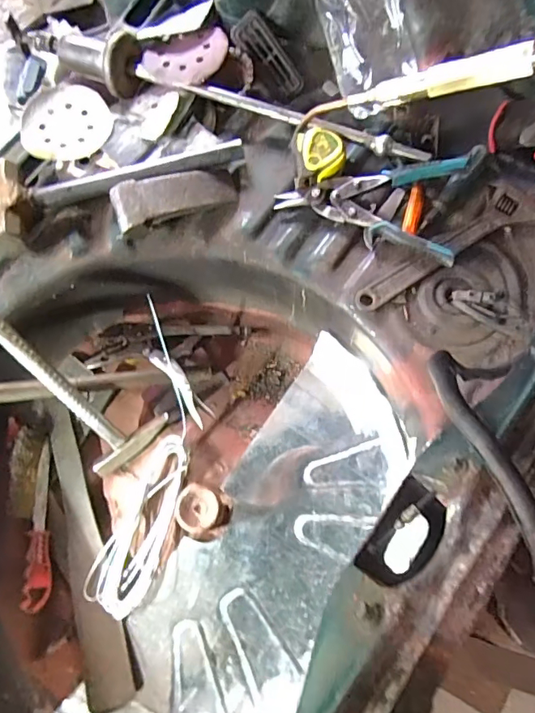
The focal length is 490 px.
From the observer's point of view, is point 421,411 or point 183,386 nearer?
point 421,411

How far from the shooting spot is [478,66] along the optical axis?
1.630ft

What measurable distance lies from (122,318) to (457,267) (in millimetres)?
483

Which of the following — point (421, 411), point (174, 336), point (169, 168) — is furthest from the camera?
point (174, 336)

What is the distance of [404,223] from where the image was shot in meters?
0.61

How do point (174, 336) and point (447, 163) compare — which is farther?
point (174, 336)

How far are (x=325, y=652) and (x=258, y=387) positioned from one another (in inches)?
17.77

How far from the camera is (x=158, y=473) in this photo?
2.158 ft

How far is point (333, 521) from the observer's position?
2.098 ft

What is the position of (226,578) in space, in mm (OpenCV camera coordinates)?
(-52, 280, 619)

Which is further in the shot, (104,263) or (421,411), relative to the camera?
(104,263)

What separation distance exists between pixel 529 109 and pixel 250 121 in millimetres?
350

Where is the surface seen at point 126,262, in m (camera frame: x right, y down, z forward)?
(-0.190, -0.126, 0.656)

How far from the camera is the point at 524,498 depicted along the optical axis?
28.6 cm

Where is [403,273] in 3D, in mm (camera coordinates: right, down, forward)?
(166, -101, 598)

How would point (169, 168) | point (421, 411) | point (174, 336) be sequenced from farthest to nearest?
1. point (174, 336)
2. point (169, 168)
3. point (421, 411)

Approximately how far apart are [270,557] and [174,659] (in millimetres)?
170

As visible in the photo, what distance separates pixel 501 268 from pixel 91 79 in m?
0.62

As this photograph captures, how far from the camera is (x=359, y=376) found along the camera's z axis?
2.186 ft

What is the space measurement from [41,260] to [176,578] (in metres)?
0.45

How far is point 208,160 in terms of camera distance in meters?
0.64

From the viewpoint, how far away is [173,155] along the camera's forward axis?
0.65m

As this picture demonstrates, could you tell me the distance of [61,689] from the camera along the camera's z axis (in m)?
0.62
